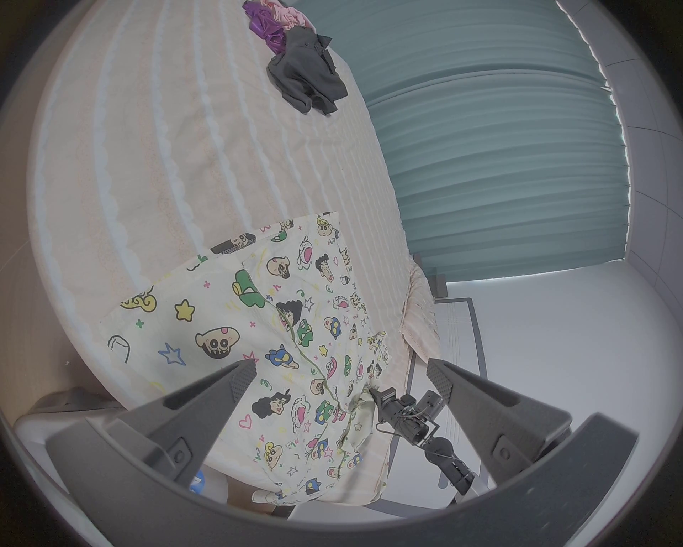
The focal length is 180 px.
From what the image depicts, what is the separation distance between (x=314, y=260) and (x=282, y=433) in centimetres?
30.4

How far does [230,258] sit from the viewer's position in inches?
7.27

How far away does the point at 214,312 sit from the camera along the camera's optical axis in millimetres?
175

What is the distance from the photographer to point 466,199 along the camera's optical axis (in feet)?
4.073

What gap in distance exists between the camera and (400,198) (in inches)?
58.02

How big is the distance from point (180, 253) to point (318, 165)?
14.25 inches

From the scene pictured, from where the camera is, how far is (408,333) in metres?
0.899

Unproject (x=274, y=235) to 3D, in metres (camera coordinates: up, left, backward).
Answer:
(0.058, 0.102, -0.271)

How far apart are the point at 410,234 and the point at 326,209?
1.401 meters

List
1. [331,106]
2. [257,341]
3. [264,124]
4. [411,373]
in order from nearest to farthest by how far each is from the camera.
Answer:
[257,341] → [264,124] → [331,106] → [411,373]

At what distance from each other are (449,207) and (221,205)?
1.612 m

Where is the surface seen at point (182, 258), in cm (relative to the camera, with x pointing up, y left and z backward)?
(1.5, 16.6, -15.7)

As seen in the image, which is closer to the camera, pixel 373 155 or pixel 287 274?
pixel 287 274

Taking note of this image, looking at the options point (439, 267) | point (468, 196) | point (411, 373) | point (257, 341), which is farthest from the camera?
point (439, 267)

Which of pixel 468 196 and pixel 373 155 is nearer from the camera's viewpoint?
pixel 373 155

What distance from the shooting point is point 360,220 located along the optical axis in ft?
1.901

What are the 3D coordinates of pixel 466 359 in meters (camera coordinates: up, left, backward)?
(-0.513, -0.756, -0.903)

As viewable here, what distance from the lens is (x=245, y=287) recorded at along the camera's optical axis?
194 mm

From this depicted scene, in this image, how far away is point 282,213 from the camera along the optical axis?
11.53 inches

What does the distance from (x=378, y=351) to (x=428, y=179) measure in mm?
1366

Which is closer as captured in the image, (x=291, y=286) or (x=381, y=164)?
(x=291, y=286)

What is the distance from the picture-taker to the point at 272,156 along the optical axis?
0.278m

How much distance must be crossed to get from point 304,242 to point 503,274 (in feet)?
6.338
